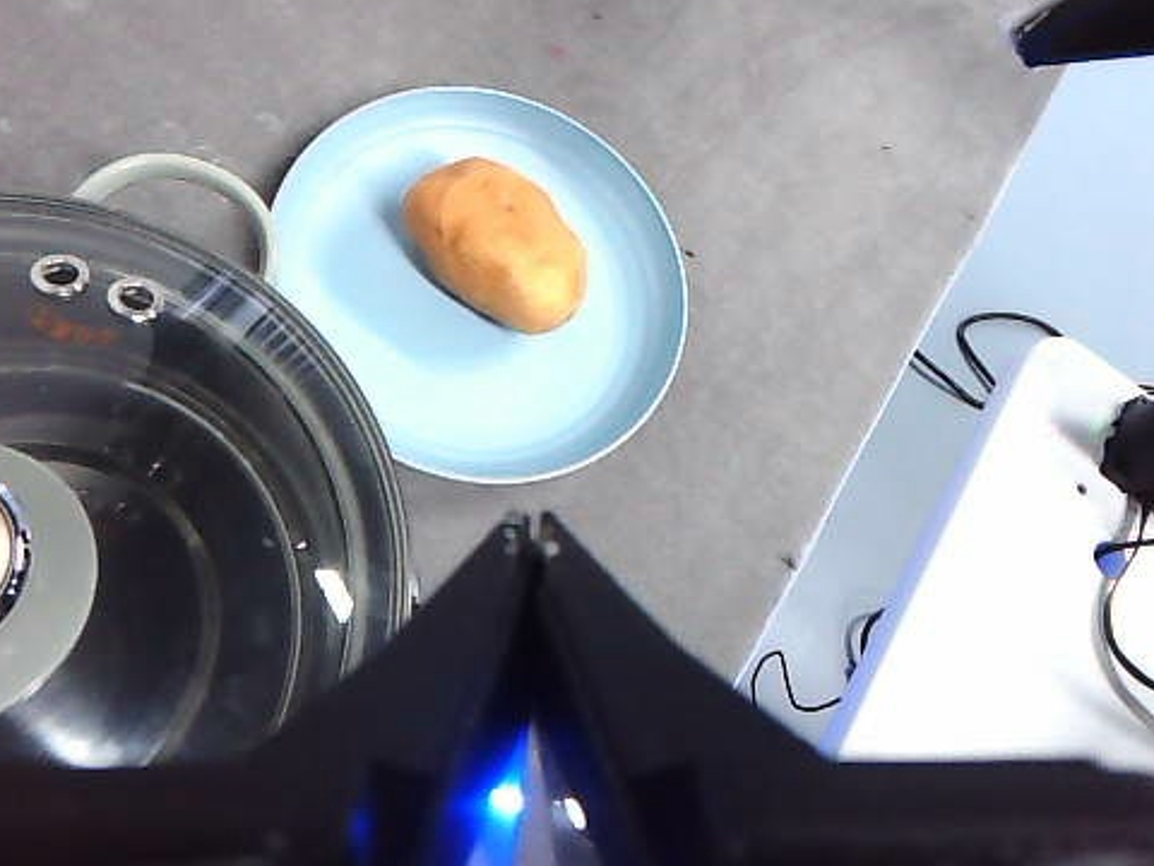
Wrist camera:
**Along whichever side is longest, how long is the potato?**
9.1 centimetres

**I need the width of the potato.**
6.2 centimetres

**Which sits closer to the camera, the plate or the lid located at 70,496, in this frame?**
The lid

